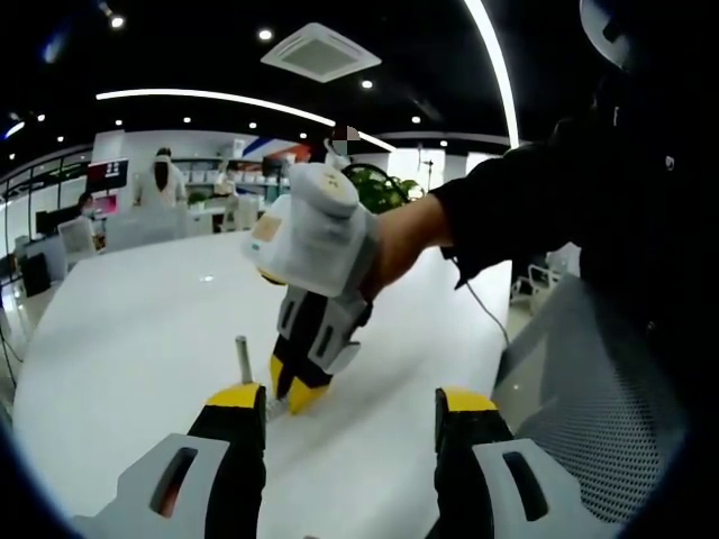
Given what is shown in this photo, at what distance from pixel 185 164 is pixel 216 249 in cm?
432.4

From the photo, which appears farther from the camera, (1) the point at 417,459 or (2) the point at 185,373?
(2) the point at 185,373

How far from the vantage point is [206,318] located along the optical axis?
33.0 centimetres

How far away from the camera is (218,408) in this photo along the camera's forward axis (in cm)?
6.7

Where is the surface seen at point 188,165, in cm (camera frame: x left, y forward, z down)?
(324.0, 336.0, -218.1)

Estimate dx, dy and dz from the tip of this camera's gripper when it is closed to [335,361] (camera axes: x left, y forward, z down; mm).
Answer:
(19, 55, 3)

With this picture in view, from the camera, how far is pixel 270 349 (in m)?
0.287

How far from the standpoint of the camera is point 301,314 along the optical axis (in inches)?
7.82

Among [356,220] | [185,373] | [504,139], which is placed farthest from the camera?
[504,139]

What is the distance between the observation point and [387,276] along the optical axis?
0.593ft

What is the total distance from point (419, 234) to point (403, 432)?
181mm

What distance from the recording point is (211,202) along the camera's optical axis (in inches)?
109.84

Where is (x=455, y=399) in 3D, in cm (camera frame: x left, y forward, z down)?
(-4.4, 9.0, 5.3)

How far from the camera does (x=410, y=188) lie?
841 mm

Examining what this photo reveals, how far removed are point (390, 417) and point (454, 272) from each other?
0.650 metres

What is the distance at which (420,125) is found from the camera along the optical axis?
381.0 centimetres

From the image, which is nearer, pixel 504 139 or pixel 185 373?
pixel 185 373

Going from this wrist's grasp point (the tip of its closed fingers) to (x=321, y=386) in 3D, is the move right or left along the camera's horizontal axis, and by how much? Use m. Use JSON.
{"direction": "left", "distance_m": 0.032}

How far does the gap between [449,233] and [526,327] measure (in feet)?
0.789

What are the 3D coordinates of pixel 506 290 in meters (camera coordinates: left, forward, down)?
(-0.458, 0.627, 0.035)

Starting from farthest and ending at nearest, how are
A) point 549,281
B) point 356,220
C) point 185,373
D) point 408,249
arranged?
1. point 549,281
2. point 185,373
3. point 408,249
4. point 356,220

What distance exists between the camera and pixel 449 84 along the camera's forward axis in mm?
2272

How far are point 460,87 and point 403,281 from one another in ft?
11.082

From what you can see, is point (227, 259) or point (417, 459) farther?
point (227, 259)

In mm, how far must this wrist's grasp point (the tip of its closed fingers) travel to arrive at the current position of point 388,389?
145

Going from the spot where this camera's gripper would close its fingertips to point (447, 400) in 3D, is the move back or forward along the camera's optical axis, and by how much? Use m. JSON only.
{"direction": "back", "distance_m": 0.025}

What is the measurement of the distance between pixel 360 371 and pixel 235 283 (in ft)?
1.173
